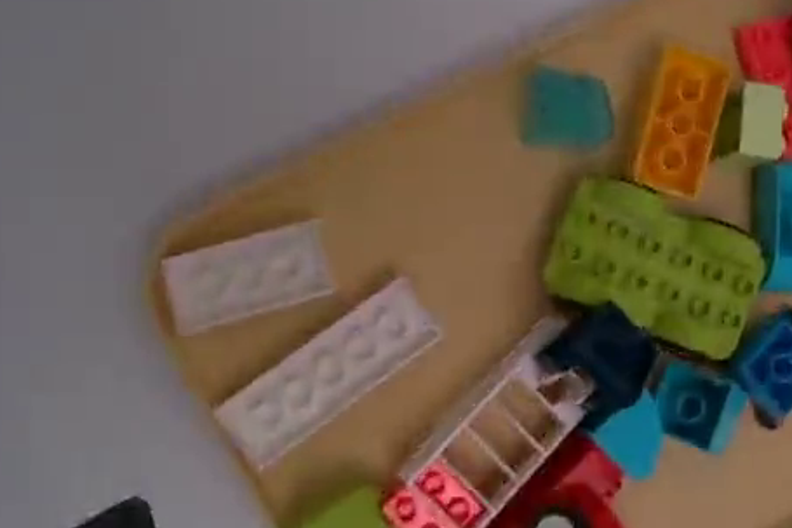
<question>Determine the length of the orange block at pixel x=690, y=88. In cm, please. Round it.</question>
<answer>7 centimeters</answer>
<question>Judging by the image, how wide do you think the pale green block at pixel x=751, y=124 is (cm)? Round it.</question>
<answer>3 centimeters</answer>
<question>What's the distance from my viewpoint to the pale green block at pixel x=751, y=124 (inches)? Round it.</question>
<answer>12 inches</answer>
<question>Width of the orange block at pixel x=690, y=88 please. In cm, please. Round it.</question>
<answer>3 centimeters</answer>
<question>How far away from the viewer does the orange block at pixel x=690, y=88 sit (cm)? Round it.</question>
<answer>32 centimeters</answer>
